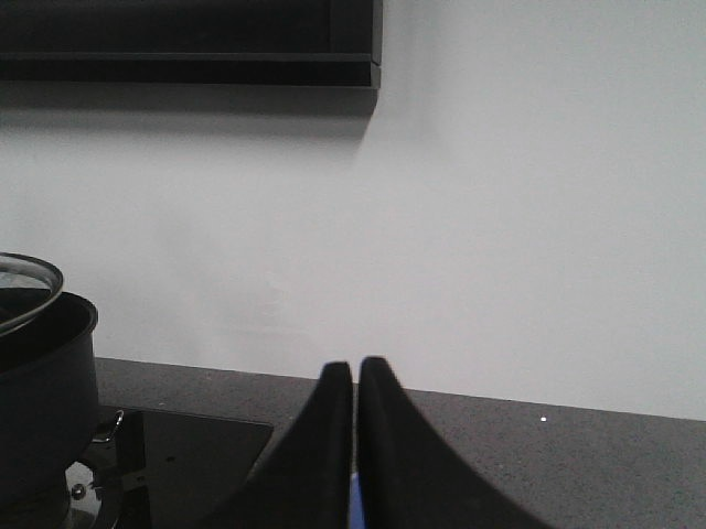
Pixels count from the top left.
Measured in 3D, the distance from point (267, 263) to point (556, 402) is 34.4 cm.
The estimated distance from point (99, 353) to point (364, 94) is 43.6 cm.
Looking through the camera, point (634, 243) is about 52.8 cm away.
